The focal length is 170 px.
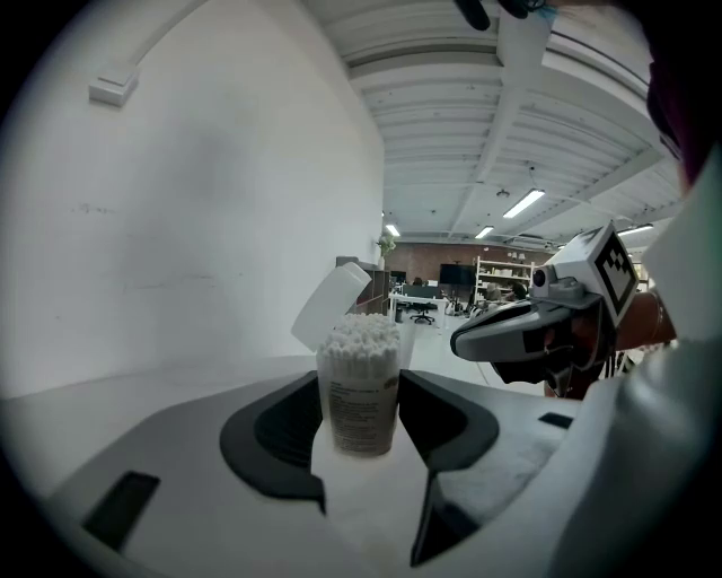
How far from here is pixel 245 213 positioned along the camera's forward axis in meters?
0.423

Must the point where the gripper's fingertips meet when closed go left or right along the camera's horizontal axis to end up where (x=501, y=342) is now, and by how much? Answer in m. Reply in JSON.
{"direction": "right", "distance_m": 0.096}

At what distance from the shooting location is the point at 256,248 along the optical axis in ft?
1.576

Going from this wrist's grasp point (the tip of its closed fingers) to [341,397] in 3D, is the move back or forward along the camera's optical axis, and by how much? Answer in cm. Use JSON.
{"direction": "back", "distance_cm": 3.6}

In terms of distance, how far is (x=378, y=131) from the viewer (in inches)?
60.46

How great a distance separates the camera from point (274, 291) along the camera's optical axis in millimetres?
567

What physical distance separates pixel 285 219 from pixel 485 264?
520.7 centimetres

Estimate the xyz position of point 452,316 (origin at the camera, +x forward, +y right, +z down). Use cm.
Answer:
(448.1, 262.1, 80.7)

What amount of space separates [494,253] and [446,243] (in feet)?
4.954

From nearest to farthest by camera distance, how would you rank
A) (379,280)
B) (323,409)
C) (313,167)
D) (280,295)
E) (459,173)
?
1. (323,409)
2. (280,295)
3. (313,167)
4. (379,280)
5. (459,173)

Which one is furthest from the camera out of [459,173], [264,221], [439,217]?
[439,217]

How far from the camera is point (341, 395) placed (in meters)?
0.074

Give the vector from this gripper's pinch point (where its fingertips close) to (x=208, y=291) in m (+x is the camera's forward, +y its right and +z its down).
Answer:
(0.238, -0.395, -0.045)

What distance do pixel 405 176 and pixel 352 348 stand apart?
10.600 feet

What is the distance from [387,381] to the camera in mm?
74

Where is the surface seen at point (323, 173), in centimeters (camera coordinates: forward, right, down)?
(75.0, -18.8, -57.7)

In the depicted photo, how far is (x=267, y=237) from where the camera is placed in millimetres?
516

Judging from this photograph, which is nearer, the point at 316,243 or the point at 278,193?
the point at 278,193

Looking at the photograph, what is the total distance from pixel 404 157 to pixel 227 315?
2774mm

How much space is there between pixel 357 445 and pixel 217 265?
19.44 inches

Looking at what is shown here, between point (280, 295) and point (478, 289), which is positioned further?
point (478, 289)

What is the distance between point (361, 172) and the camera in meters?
1.198

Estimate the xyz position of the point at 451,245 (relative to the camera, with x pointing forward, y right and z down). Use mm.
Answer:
(4251, 2475, -1168)

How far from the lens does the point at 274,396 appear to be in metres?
0.058

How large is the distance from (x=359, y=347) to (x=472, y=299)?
5.270m

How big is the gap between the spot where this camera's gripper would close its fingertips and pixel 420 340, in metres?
3.295

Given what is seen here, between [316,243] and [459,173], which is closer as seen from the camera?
[316,243]
